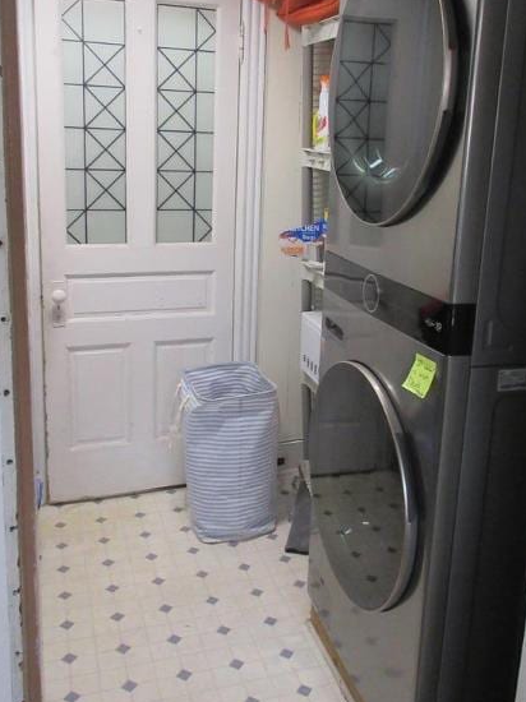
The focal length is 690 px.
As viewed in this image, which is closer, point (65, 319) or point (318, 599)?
point (318, 599)

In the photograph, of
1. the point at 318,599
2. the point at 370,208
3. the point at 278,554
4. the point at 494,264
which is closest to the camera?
the point at 494,264

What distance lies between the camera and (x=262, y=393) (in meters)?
2.51

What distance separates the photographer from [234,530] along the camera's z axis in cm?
257

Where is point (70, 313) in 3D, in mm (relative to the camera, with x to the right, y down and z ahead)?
(-734, -146, 2639)

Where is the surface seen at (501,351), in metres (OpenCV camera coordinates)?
(0.46, 0.00, 1.33)

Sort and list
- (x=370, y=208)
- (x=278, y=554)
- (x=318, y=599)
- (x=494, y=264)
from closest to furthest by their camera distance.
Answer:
1. (x=494, y=264)
2. (x=370, y=208)
3. (x=318, y=599)
4. (x=278, y=554)

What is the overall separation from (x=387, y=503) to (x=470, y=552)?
0.20 meters

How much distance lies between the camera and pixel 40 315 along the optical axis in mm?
2603

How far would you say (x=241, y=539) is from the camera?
102 inches

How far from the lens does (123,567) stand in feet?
7.99

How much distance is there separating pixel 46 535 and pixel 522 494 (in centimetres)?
181

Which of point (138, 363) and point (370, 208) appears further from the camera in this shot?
point (138, 363)

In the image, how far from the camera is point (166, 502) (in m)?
2.85

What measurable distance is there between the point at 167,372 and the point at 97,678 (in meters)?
1.18

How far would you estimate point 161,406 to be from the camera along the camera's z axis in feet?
9.35

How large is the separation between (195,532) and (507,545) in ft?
4.61

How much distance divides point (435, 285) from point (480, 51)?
428 mm

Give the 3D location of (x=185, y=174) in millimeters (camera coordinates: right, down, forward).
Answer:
(-302, -692, 2649)

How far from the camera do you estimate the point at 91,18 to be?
7.82ft

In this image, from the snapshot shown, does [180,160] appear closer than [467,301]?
No

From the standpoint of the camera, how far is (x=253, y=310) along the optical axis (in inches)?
111

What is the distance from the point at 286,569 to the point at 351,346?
1.08 meters
